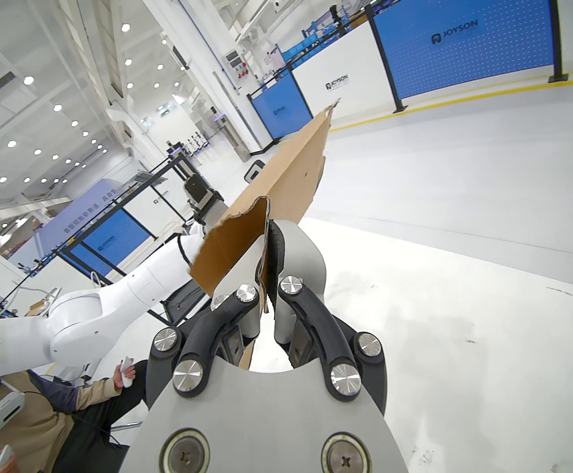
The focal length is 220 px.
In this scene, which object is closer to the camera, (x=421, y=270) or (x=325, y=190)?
(x=421, y=270)

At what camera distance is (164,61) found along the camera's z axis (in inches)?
177.43

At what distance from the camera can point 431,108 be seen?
209.4cm

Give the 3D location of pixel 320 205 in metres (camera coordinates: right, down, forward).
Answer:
(0.479, -0.256, 2.055)

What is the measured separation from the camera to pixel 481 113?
1576mm

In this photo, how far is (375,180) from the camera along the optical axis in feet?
5.973

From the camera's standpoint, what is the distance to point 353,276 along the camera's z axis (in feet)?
1.604

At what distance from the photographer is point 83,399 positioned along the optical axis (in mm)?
746

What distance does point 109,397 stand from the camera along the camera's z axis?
0.773 meters

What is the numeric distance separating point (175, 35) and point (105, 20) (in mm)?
1073

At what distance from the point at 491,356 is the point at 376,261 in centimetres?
25.1

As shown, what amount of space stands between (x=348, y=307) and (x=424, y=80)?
2648 millimetres

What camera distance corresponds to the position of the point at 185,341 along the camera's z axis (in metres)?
0.078

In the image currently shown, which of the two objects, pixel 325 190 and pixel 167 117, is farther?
pixel 167 117

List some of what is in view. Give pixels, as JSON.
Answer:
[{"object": "carton", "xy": [287, 189]}]

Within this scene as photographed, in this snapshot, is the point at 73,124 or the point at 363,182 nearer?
the point at 363,182

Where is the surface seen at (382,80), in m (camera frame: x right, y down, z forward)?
(1.266, -1.699, 2.243)

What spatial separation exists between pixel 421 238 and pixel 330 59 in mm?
2474
